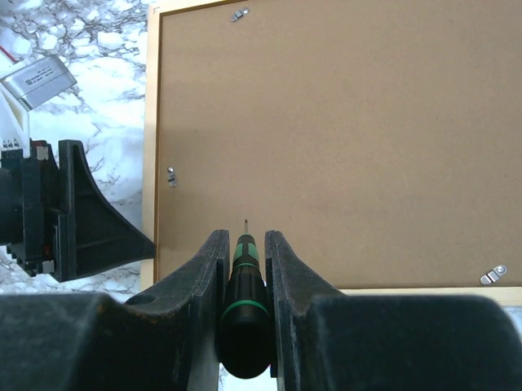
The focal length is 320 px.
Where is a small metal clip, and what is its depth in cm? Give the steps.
Position in the image: (493, 276)
Edge pixels: (481, 283), (506, 267)
Size in the image = sqrt((506 - 481)^2 + (283 - 267)^2) = 30 px
Real size: about 2.3 cm
Depth = focal length * real size / size in the image = 320 * 2.3 / 30 = 24.5 cm
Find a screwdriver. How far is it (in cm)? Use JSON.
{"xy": [245, 334], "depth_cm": 8.4}
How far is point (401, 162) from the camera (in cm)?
28.7
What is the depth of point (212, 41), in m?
0.35
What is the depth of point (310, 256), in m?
0.29
